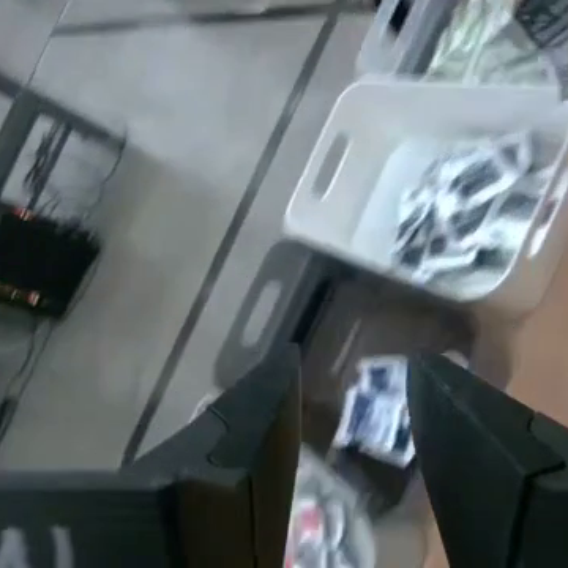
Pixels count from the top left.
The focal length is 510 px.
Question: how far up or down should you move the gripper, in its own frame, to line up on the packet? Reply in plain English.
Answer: Estimate: 16.4 cm down.

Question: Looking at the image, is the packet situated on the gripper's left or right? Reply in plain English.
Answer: My answer: right.

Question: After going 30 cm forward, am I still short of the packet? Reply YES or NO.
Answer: NO

